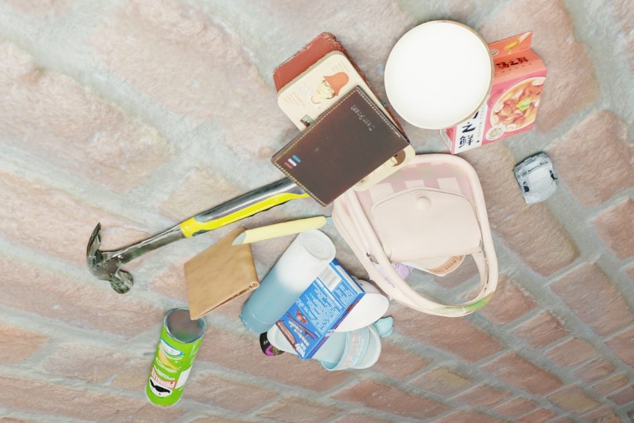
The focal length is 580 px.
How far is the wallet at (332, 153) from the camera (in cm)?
62.3
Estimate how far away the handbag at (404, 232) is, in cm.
74.8
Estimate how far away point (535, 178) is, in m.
0.872
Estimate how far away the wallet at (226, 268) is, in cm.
81.3
